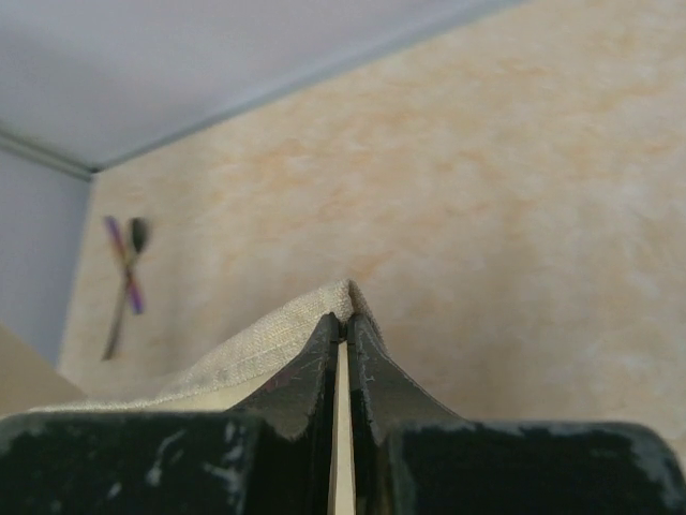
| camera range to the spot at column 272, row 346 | 20cm |
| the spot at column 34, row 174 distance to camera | 81cm |
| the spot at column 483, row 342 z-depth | 38cm |
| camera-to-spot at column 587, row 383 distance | 33cm |
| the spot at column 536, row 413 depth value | 34cm |
